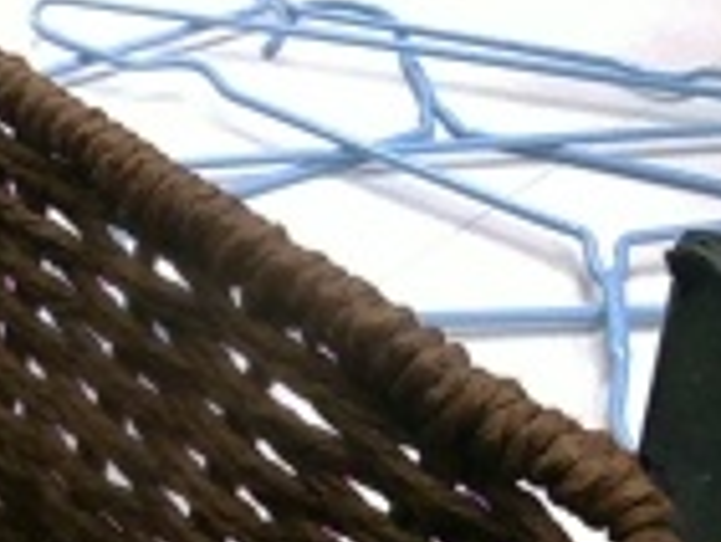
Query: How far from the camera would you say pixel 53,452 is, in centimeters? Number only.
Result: 19.4
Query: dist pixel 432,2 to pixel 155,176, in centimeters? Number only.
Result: 34.7
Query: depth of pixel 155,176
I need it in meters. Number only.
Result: 0.158
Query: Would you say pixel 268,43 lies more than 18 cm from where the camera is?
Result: yes
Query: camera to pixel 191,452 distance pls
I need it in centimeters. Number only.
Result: 16.9
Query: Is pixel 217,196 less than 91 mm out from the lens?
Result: no
